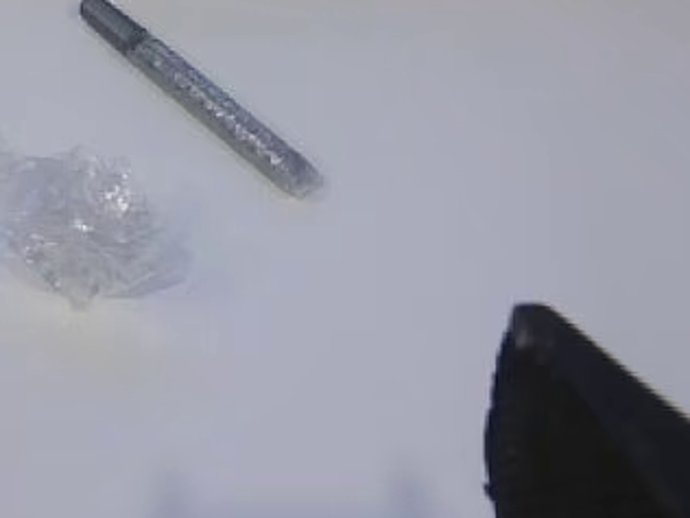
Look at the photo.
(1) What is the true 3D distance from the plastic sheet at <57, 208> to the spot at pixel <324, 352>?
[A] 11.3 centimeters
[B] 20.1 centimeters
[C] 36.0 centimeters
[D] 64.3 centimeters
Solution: A
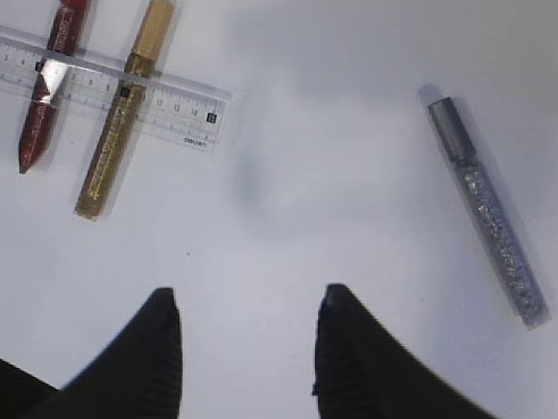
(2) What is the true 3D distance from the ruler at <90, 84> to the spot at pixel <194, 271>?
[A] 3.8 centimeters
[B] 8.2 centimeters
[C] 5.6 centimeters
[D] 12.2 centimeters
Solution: D
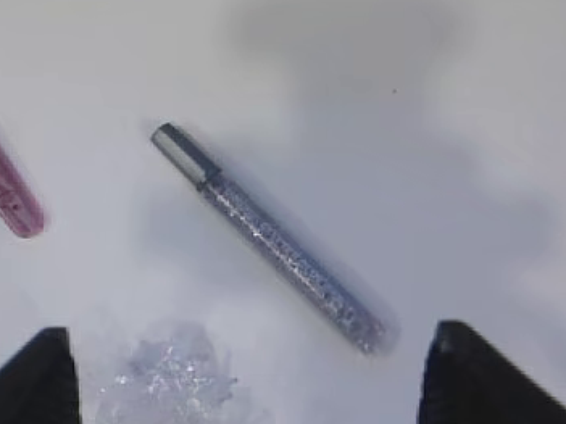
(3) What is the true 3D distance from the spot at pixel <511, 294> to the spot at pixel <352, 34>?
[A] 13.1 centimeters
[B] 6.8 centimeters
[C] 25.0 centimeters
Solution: A
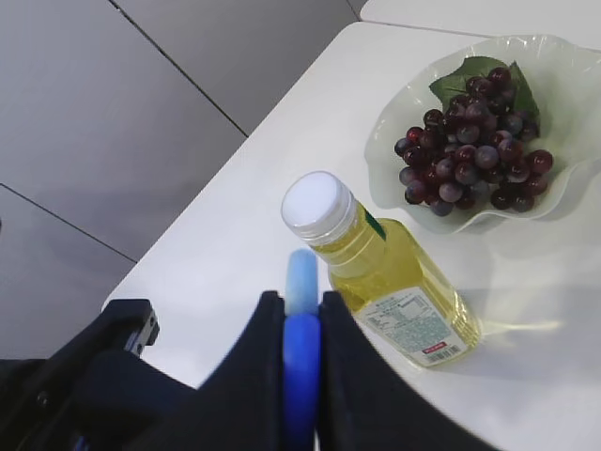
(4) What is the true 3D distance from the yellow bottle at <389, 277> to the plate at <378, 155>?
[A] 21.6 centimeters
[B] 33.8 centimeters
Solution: A
